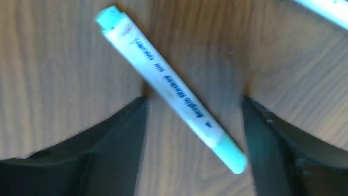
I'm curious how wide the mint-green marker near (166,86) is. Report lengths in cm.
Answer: 1.3 centimeters
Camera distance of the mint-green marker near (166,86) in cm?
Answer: 13.6 centimeters
